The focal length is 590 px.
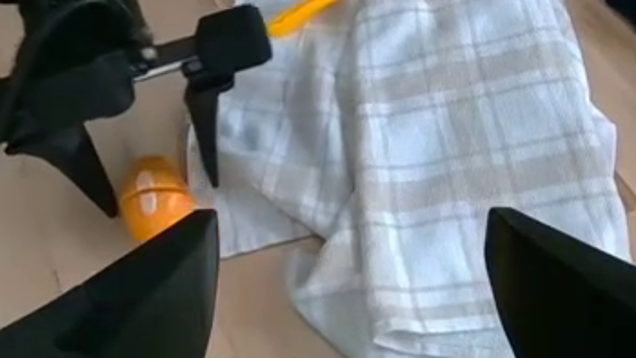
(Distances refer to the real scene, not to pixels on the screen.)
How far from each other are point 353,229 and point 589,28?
0.782ft

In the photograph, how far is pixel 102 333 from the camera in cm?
6.3

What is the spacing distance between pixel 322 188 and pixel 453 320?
11.2 cm

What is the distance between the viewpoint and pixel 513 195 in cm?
35.7

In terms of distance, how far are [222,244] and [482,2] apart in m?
0.244

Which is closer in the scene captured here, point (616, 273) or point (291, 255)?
point (616, 273)

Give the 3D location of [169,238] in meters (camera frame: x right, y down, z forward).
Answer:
(-0.023, 0.009, 0.091)

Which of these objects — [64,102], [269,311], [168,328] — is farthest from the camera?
[269,311]

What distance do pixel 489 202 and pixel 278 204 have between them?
12.9 cm

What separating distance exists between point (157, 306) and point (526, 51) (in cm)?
36.5

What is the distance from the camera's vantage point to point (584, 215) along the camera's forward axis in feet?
1.118

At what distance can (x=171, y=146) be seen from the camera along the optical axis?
1.374 ft

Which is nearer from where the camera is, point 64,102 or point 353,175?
point 64,102

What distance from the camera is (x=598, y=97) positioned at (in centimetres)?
40.5

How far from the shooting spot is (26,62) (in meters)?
0.277

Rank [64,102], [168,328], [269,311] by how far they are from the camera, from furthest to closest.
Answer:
[269,311] → [64,102] → [168,328]

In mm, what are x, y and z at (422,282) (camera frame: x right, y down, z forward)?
(59, 58, 341)

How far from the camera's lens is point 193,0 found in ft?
1.553

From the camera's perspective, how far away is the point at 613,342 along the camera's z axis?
7.1cm

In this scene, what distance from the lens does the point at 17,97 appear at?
280 mm

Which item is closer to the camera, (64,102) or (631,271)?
(631,271)

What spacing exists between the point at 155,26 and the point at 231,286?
0.739 feet

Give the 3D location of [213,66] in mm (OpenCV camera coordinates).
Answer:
(-57, -62, 319)
